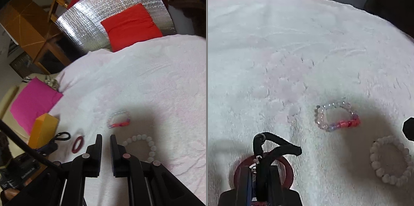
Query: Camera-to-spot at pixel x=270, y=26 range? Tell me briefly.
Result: Close to 39.3 cm.
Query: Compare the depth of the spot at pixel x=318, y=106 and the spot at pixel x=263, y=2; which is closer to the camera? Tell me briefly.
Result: Pretty sure it's the spot at pixel x=318, y=106.
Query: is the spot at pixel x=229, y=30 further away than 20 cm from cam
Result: Yes.
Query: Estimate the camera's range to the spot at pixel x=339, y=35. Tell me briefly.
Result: Looks like 45.3 cm.
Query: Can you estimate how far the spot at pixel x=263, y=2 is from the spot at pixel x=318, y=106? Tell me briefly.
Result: Estimated: 35.7 cm.
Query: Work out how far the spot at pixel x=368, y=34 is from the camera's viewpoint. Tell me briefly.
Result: About 52.6 cm from the camera.
